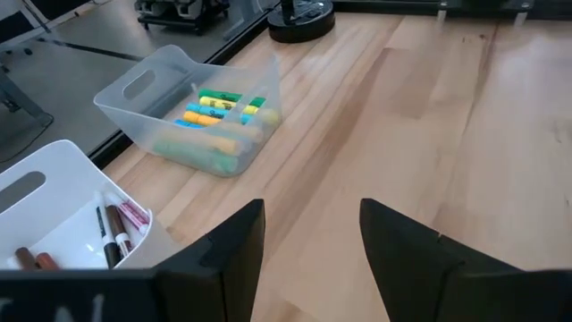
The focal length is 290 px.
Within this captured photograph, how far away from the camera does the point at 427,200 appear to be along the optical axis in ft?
0.865

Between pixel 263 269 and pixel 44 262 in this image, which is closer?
pixel 263 269

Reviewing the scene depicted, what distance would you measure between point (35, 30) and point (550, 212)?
5228 mm

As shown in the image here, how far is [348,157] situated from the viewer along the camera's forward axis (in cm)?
31.6

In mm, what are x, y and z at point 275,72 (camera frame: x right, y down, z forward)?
(-15, -107, 337)

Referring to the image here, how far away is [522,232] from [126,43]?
3.831m

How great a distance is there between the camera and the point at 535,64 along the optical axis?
14.26 inches

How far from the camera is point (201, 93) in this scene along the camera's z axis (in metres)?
0.434

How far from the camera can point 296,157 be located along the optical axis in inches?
13.00

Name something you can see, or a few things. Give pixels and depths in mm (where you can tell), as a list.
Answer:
- white bin [54,210]: 314 mm
- clear bin [193,116]

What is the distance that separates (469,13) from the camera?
46.1cm

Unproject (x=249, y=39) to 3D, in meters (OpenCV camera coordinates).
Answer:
(-0.074, -0.238, 0.555)

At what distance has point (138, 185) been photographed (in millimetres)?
346

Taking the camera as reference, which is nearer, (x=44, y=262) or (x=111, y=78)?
(x=44, y=262)

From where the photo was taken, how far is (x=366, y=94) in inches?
15.11

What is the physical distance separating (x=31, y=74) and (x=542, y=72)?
13.798ft

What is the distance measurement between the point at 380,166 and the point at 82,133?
97.29 inches

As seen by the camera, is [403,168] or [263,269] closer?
[263,269]
